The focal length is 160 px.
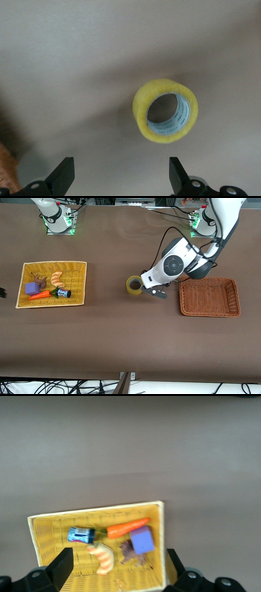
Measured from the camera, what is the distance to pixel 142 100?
0.27m

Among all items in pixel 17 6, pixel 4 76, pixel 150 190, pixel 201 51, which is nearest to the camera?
pixel 17 6

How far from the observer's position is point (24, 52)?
25.3cm

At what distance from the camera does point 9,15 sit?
0.24m

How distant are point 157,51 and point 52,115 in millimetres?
219

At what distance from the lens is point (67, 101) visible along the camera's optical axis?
0.28 m

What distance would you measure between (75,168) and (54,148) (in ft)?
0.20

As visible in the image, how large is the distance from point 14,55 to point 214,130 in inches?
16.15

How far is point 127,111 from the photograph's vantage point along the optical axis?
1.017ft

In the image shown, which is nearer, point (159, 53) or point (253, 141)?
point (159, 53)

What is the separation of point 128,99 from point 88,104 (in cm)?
7.4

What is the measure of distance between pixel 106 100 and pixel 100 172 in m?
0.16

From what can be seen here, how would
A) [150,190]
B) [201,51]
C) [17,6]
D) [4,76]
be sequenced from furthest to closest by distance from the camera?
[150,190] → [201,51] → [4,76] → [17,6]

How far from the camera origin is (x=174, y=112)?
327 mm

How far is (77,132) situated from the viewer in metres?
0.30

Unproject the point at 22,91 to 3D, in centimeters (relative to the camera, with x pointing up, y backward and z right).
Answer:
(1.2, -26.7, -18.0)

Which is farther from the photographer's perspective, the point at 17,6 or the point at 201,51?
the point at 201,51

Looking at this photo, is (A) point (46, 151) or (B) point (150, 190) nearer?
(A) point (46, 151)

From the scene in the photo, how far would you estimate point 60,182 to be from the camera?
122 millimetres

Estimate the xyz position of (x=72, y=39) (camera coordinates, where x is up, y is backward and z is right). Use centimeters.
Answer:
(9.3, -25.9, -9.3)

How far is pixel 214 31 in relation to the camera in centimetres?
29.4

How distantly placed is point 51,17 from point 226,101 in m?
0.37

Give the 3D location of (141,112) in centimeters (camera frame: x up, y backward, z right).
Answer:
(-2.3, -26.3, 1.9)
